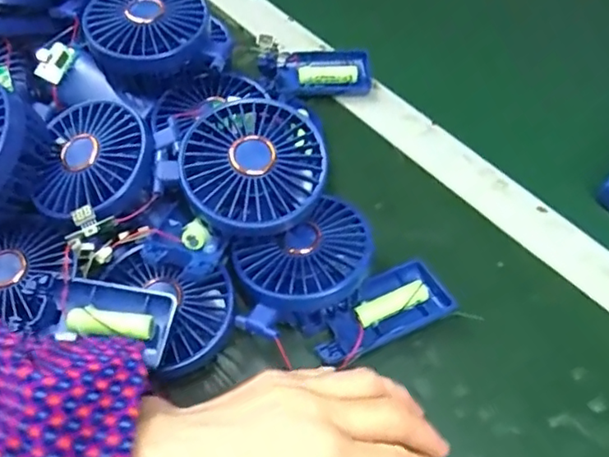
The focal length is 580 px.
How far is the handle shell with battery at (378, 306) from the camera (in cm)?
37.5
